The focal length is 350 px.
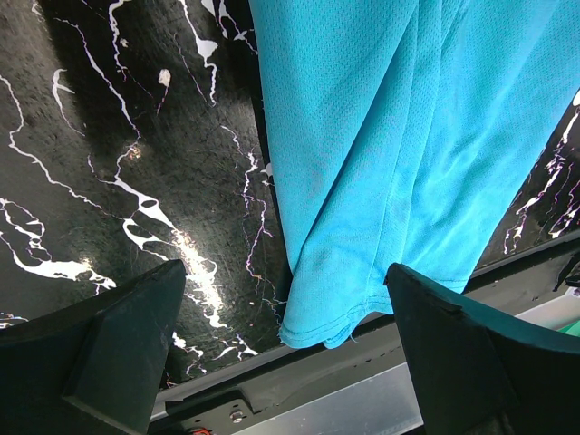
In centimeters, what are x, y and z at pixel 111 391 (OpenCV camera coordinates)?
(-4.5, 4.3, 8.8)

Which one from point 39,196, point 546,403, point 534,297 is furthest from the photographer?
point 534,297

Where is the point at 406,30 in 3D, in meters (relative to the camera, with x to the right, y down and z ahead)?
(0.047, -0.078, 0.144)

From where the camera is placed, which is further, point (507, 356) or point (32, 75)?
point (32, 75)

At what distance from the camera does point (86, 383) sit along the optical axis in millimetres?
77

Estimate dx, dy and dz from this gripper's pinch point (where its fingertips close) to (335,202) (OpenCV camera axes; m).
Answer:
(0.027, -0.030, 0.051)

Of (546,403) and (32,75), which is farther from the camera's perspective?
(32,75)

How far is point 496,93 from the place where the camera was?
19.7 cm

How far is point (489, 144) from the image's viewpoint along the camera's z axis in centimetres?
22.9

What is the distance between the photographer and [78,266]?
194 millimetres

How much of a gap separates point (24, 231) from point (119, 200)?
0.153ft

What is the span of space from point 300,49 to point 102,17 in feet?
0.237

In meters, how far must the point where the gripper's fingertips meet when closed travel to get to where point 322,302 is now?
0.118

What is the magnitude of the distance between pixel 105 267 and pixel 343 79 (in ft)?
0.534

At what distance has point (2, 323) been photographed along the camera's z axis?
20.3cm

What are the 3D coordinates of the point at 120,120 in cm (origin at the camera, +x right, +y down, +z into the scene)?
(-7.3, -4.3, 15.0)

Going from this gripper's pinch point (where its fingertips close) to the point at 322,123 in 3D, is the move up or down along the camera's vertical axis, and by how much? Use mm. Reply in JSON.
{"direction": "up", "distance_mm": 64}

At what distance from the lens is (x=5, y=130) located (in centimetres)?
13.9

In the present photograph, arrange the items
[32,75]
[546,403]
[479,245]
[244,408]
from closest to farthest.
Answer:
[546,403] → [32,75] → [479,245] → [244,408]

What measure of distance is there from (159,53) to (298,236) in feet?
0.408

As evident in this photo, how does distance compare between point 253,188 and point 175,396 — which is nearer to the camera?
point 253,188

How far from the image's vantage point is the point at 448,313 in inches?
3.71

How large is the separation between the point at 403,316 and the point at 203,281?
5.72 inches

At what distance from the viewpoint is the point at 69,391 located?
0.233ft

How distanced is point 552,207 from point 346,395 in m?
0.336

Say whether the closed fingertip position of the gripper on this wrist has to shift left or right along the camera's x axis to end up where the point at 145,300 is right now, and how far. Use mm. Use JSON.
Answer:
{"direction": "left", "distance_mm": 43}

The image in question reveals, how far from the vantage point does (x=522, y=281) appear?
41.5 centimetres
